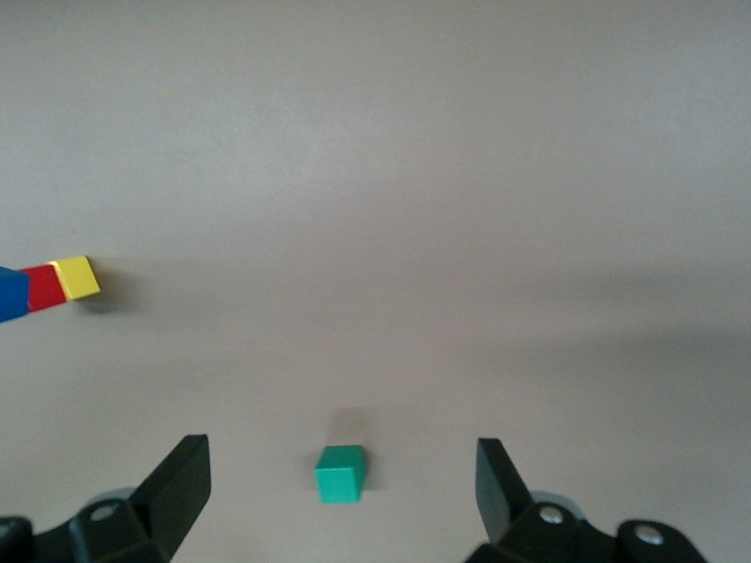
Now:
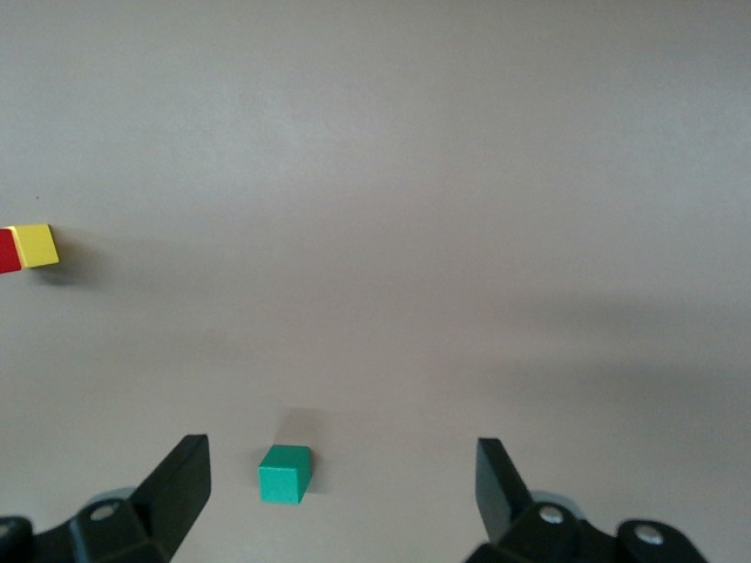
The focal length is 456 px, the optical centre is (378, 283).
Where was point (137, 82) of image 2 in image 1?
[155, 107]
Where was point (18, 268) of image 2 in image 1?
[63, 300]
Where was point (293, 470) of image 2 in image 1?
[349, 470]
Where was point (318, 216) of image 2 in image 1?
[345, 215]
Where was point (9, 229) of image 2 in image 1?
[52, 264]
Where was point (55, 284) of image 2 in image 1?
[99, 313]
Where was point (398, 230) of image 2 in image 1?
[426, 219]
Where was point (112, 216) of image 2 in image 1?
[145, 240]
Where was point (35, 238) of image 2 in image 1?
[76, 270]
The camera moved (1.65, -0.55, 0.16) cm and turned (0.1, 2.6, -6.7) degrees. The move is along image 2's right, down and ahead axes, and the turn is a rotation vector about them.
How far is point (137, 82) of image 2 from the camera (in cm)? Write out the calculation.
In image 1: (155, 107)
Lens distortion: small
Corrected for the turn = (155, 107) rotated by (-0.1, -2.6, 6.7) degrees = (152, 77)
Shift in x = 152 - 137 = 15 px
Pixels from centre = 152 - 378 = -226 px
Depth = (focal length * move right - pixels from centre * move ahead) / shift = (456 * 1.65 - (-226) * 0.16) / 15 = (752.4 - (-36.16)) / 15 = 788.56 / 15 = 52.6 cm
